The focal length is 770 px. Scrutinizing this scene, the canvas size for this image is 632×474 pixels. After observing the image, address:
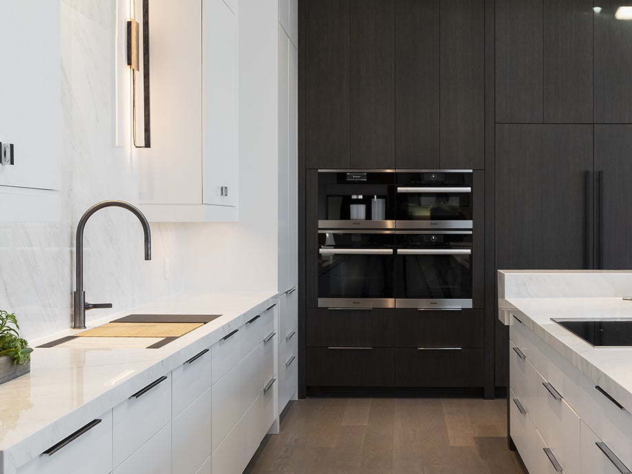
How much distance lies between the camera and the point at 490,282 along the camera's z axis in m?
4.98

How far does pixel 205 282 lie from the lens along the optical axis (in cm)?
429

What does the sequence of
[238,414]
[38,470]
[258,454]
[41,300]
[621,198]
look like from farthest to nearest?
[621,198]
[258,454]
[238,414]
[41,300]
[38,470]

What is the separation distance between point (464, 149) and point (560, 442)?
2.84m

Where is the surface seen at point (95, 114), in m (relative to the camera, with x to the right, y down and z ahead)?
(-0.85, -0.47, 3.07)

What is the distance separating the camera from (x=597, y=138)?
4898mm

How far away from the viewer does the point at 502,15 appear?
16.2 ft

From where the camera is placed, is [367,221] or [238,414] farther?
[367,221]

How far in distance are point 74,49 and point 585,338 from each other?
2060 mm

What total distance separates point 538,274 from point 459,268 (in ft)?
4.16

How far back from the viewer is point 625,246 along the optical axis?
16.0 ft

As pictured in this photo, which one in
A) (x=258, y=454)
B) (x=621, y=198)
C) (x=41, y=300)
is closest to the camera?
(x=41, y=300)

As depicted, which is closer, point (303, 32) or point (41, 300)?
point (41, 300)

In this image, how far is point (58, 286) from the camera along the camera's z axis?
2826 millimetres

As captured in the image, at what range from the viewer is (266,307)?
12.8ft

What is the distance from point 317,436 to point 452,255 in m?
1.55

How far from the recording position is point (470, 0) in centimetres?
498

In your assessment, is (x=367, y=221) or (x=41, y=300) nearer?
(x=41, y=300)

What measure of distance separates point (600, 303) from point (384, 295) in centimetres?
183

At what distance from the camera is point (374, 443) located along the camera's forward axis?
4008mm

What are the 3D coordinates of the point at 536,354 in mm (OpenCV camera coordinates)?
(862, 458, 2916)

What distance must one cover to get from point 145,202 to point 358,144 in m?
1.89

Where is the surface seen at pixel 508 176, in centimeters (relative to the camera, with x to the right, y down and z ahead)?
(127, -40, 497)
